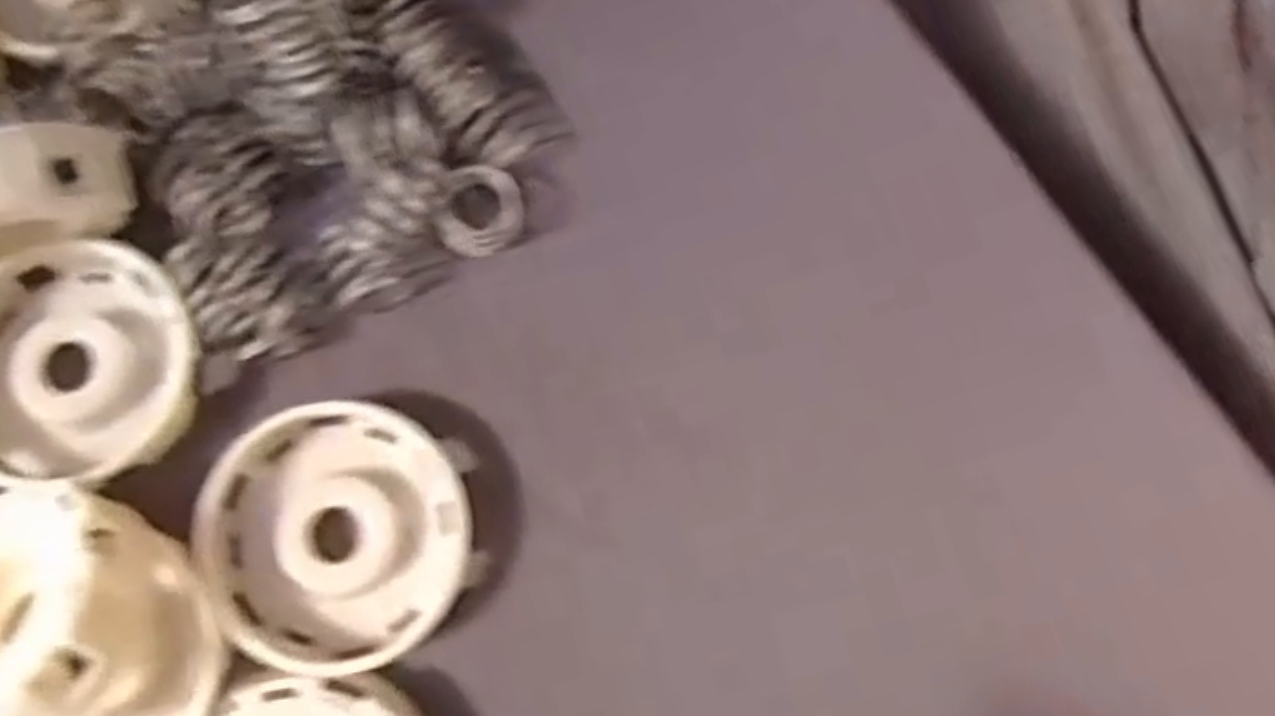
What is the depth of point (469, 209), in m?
0.317
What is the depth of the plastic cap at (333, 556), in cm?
30.8
